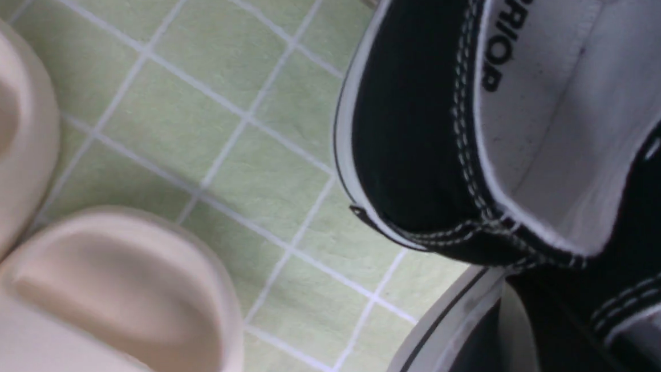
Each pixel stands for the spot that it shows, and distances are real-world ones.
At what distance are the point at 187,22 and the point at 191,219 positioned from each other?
8.5cm

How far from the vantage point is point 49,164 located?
0.199m

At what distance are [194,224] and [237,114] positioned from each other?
52mm

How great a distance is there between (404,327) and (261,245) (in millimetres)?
81

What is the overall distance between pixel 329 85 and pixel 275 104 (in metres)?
0.027

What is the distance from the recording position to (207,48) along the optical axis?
0.739ft

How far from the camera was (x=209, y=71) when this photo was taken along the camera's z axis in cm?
22.6

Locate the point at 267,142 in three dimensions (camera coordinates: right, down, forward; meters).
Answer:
(-0.028, -0.019, 0.233)

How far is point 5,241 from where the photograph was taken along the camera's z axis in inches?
7.46

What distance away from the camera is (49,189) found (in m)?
0.212

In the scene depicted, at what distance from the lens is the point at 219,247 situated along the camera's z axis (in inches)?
9.04

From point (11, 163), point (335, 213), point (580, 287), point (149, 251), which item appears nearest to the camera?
point (580, 287)

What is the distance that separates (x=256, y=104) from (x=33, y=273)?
111mm

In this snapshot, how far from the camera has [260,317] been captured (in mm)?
235

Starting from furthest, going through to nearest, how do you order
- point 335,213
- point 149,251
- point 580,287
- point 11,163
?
point 335,213 > point 149,251 > point 11,163 > point 580,287

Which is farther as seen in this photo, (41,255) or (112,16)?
(112,16)

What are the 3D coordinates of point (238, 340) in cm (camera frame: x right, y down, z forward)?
(-3.8, 6.4, 21.3)

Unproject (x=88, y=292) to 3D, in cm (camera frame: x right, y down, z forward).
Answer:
(-9.5, 4.2, 20.3)

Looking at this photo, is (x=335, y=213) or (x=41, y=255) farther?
(x=335, y=213)

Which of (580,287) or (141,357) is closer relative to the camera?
(580,287)

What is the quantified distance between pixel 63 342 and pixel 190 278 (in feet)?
0.173

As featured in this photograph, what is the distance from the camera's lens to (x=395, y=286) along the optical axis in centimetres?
25.1

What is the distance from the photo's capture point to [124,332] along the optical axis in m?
0.204
